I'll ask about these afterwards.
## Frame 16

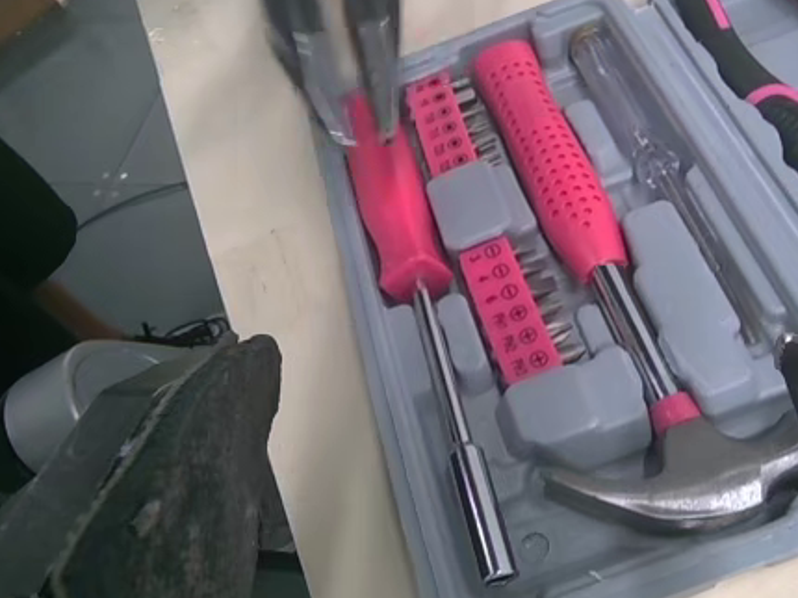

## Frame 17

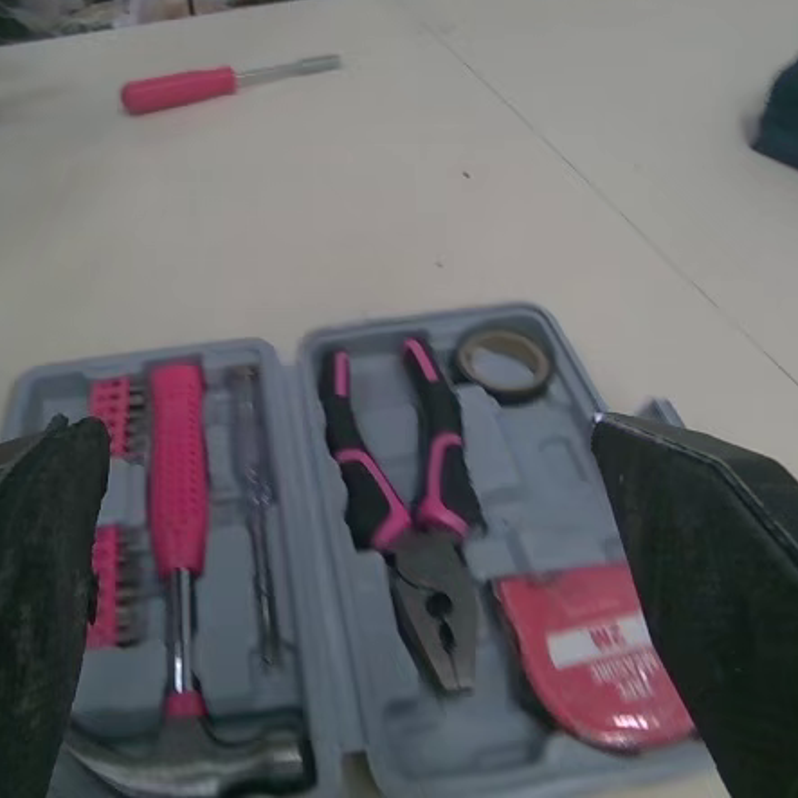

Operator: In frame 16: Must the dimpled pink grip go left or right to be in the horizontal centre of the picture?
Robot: left
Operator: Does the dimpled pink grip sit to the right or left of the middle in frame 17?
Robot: left
